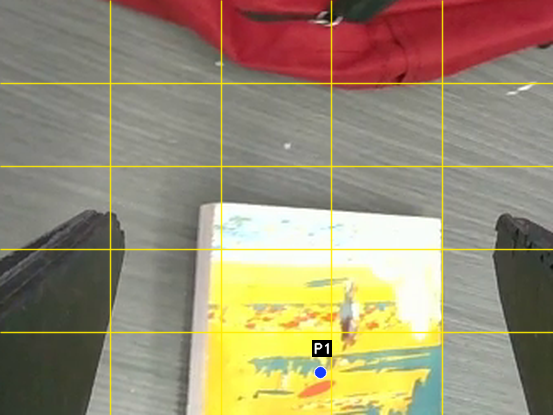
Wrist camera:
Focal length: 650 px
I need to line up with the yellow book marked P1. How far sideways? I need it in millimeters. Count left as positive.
-3
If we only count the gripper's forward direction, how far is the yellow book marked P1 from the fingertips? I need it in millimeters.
27
